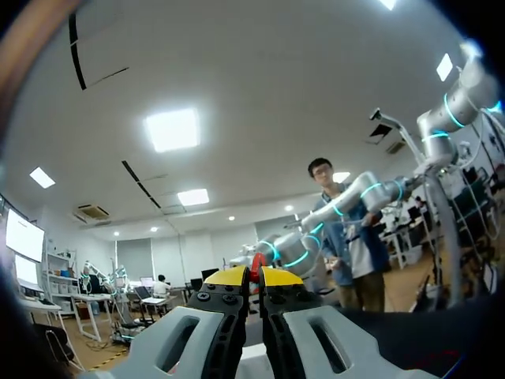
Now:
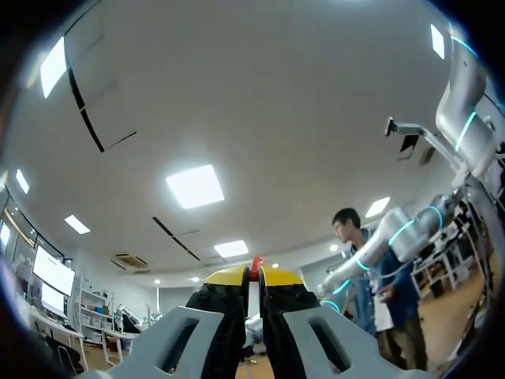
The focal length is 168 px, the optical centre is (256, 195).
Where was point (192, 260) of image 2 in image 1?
[153, 208]
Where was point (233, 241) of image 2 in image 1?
[197, 189]
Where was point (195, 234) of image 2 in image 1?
[161, 180]
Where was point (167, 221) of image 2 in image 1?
[136, 165]
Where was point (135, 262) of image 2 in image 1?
[96, 213]
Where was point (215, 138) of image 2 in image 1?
[206, 84]
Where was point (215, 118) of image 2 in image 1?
[212, 65]
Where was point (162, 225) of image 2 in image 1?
[130, 169]
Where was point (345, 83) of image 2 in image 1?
[340, 65]
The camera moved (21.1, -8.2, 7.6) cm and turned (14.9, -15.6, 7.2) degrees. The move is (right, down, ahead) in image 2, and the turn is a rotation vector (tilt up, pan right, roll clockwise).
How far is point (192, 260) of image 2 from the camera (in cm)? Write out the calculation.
In image 1: (153, 208)
Lens distortion: too large to triangulate
Estimated depth ≈ 340.3 cm
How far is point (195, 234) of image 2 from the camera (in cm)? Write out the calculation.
In image 1: (161, 180)
Lens distortion: too large to triangulate
Estimated depth ≈ 270.0 cm
